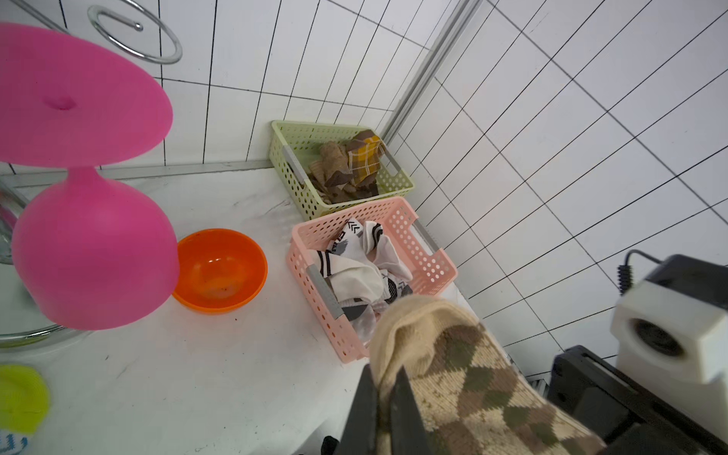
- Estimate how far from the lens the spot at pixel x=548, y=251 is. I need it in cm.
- About 53.4 centimeters.
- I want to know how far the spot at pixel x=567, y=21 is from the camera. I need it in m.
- Estimated at 0.445 meters.
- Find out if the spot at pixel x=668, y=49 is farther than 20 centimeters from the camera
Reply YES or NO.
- YES
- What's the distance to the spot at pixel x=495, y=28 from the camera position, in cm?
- Around 52.6 centimeters.
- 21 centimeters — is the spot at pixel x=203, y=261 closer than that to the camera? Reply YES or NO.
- NO
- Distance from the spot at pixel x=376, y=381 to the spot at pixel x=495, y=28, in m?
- About 0.679 meters.
